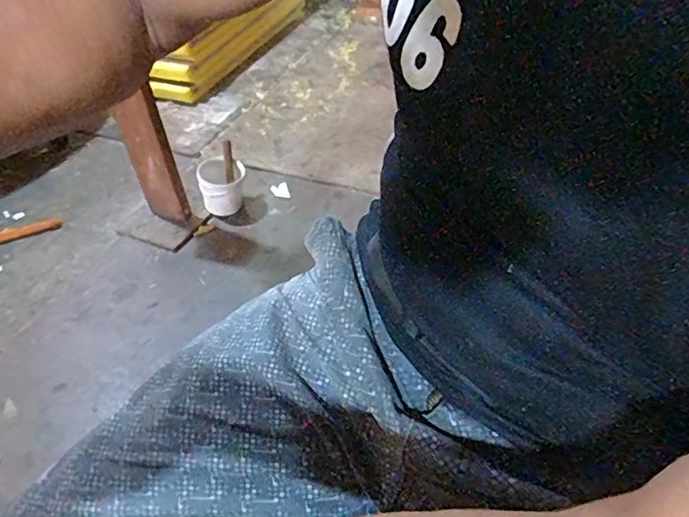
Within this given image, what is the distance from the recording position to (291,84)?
70.46 inches

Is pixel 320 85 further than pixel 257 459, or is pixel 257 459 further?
pixel 320 85

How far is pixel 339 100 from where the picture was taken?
1745 mm

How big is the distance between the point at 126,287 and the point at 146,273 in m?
0.056

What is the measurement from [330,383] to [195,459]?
0.387 ft

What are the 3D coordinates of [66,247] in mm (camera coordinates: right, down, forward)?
(-695, -27, 1339)

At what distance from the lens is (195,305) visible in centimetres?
118.7

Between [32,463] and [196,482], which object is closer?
[196,482]

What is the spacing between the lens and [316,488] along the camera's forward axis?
0.406m

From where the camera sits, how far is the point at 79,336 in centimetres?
111.8

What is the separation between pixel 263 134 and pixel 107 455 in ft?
4.281

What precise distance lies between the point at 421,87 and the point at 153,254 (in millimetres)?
1127

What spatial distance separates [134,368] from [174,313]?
145 millimetres

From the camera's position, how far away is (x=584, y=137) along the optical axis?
0.957ft

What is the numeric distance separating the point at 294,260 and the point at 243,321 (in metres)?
0.806

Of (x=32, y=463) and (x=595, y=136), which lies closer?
(x=595, y=136)

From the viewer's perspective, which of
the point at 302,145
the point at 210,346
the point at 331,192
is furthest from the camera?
the point at 302,145

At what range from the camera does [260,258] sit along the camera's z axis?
127.3 centimetres

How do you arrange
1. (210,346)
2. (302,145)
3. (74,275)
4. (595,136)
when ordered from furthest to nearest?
1. (302,145)
2. (74,275)
3. (210,346)
4. (595,136)

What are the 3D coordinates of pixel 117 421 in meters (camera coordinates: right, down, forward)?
(-0.183, 0.131, 0.431)

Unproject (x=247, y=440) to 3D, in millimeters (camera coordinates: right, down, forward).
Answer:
(-75, 140, 413)

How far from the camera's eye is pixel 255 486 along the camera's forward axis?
0.408 m

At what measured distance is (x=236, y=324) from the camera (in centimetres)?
46.1
